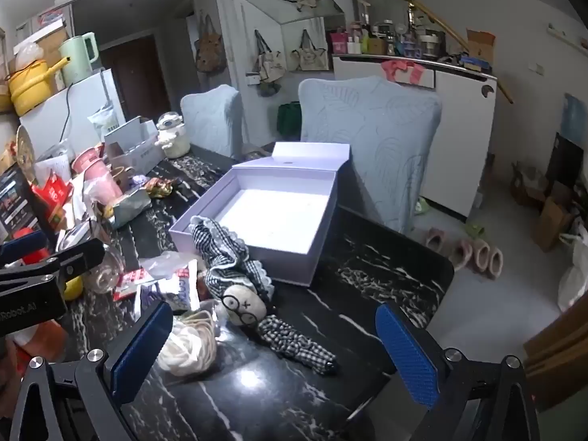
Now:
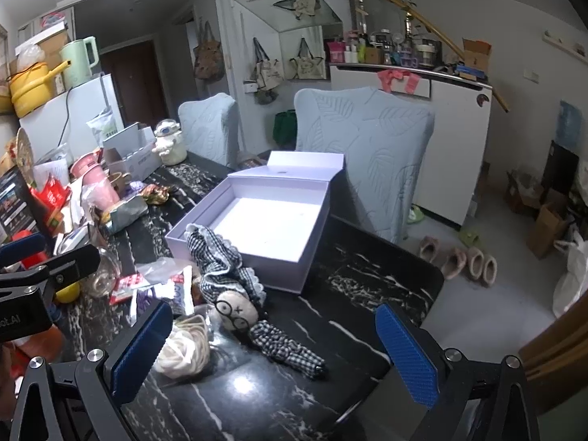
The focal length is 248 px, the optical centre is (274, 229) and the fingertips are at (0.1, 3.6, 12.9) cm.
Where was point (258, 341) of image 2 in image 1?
[267, 336]
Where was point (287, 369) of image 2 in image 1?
[297, 365]
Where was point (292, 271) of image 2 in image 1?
[301, 263]
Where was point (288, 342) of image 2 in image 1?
[297, 338]
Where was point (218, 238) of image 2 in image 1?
[224, 230]
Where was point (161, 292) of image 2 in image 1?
[165, 288]
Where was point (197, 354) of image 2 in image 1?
[204, 351]
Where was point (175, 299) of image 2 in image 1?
[180, 294]
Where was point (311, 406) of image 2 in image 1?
[321, 403]
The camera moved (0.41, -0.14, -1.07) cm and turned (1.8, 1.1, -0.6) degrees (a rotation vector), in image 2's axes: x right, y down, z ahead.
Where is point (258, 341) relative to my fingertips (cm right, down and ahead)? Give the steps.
Match in image 1: (267, 336)
Lens distortion: small
Without the rotation = (267, 336) rotated by (-1.8, -1.1, 0.6) degrees = (261, 345)
Parallax in y = 345 − 341 = 4 px, too small to triangulate
Depth by eye ≈ 25.5 cm
Right of the camera ≈ -1.8 cm
Down from the camera ≈ 12.5 cm
From the fingertips = (right, down, depth) − fingertips = (-1.8, 12.5, 25.5) − (0.1, 3.6, 12.9) = (-1.9, 8.9, 12.6) cm
Is that point where the fingertips would close? no
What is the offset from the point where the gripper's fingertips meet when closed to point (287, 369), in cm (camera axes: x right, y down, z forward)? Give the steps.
Match in image 1: (297, 365)
Lens distortion: too large to triangulate
Depth by eye ≈ 24.6 cm
Right of the camera ≈ 1.5 cm
Down from the camera ≈ 15.7 cm
From the fingertips = (right, down, depth) − fingertips = (1.5, 15.7, 24.6) − (0.1, 3.6, 12.9) = (1.4, 12.1, 11.7) cm
Is that point where the fingertips would close? no
